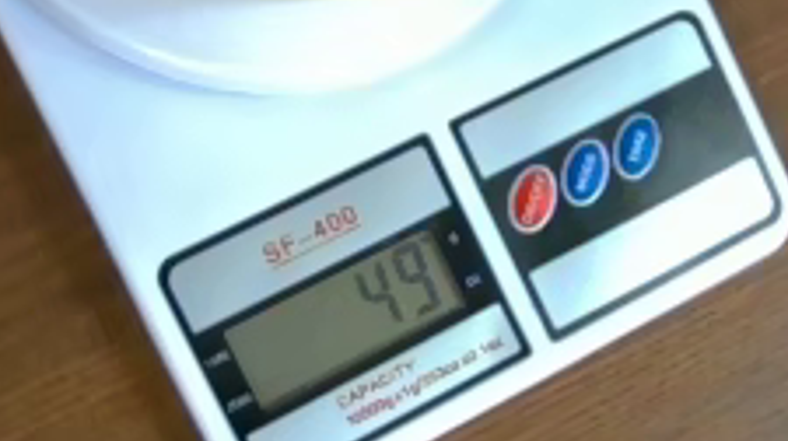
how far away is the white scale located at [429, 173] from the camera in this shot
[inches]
Approx. 10 in.
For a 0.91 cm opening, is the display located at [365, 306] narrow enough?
No.
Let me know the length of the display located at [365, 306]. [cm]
Approx. 5 cm.
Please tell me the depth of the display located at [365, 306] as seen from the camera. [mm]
Approx. 253 mm.
